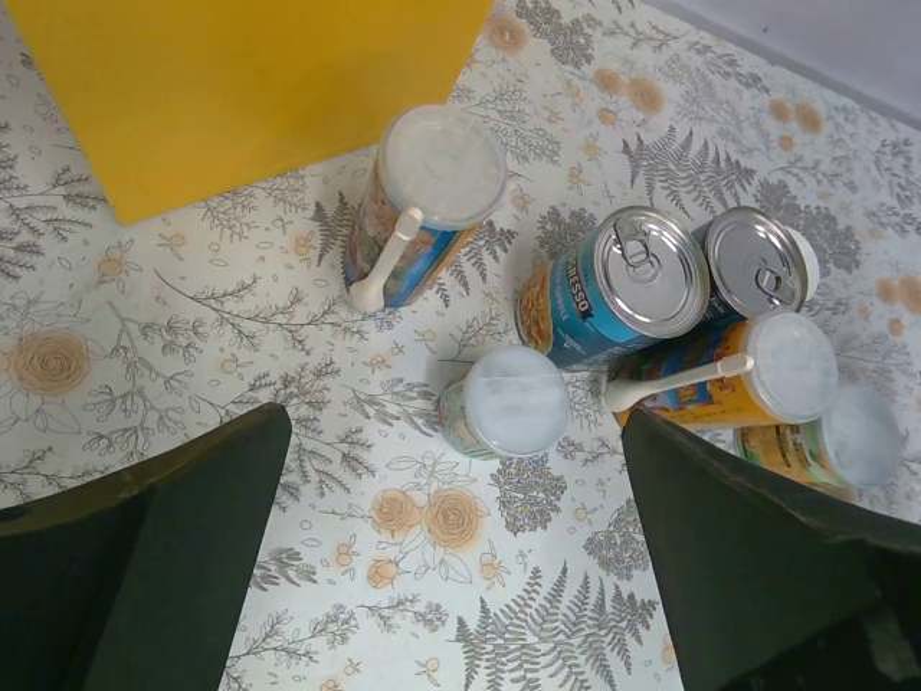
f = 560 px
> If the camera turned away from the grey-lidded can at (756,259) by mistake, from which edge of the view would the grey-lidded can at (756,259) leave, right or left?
right
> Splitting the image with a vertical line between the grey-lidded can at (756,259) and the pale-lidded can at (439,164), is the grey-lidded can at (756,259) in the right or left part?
right
